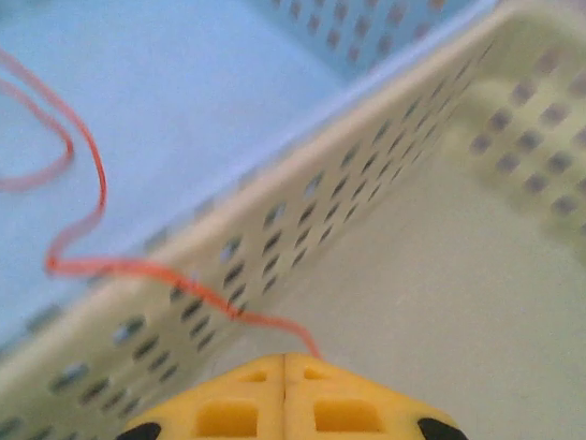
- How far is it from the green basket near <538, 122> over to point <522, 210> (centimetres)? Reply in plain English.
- 4.4 centimeters
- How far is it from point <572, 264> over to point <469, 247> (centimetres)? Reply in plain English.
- 4.8 centimeters
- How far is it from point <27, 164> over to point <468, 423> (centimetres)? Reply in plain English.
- 21.1 centimeters
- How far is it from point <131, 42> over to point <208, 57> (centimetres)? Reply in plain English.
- 4.4 centimeters
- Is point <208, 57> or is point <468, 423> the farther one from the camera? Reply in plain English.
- Point <208, 57>, I'd say.
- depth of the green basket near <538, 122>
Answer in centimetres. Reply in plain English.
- Looks like 17.4 centimeters.
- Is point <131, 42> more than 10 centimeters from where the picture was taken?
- Yes
